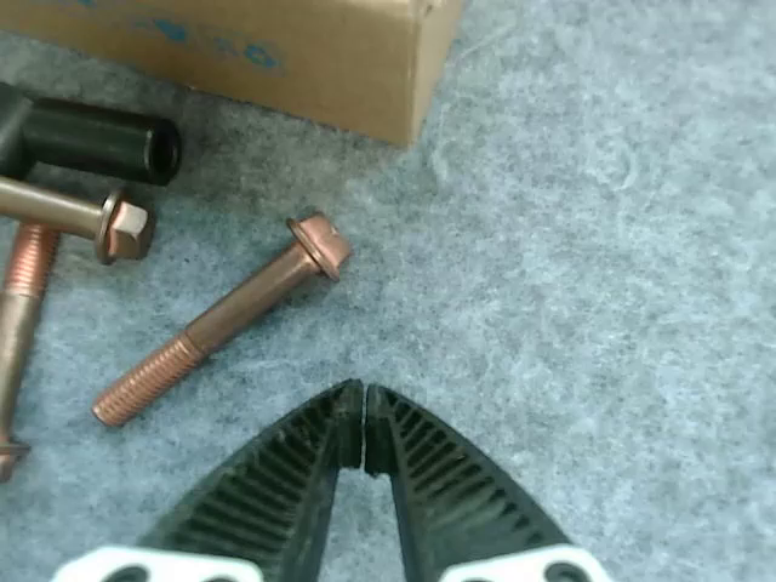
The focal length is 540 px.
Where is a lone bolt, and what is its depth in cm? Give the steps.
Pixel: (223, 317)
Opposite edges: (131, 418), (335, 229)
Span in pixels = √((335 - 131)² + (418 - 229)²) = 278 px
True span ≈ 7.1 cm
Distance = focal length · true span / span in pixels = 540 · 7.1 / 278 = 13.8 cm
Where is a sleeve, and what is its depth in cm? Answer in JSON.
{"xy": [104, 141], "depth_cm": 14.3}
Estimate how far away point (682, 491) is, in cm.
13.7
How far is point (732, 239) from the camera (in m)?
0.15
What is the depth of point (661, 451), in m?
0.14
